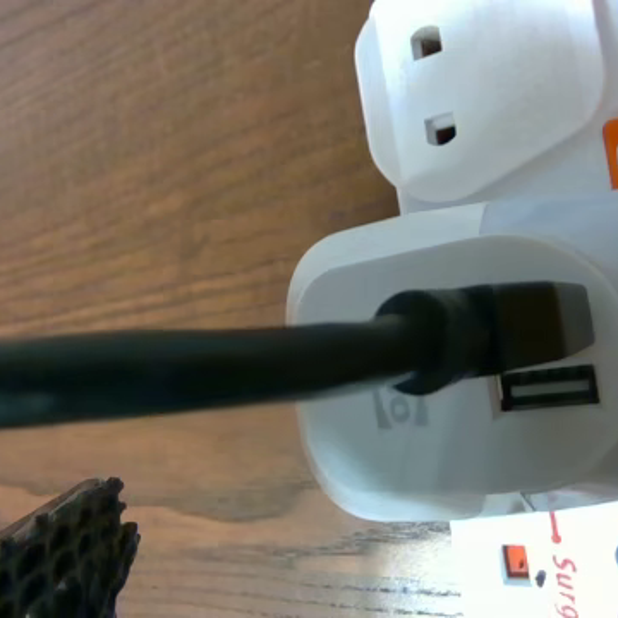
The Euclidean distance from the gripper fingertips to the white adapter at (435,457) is 18 mm.
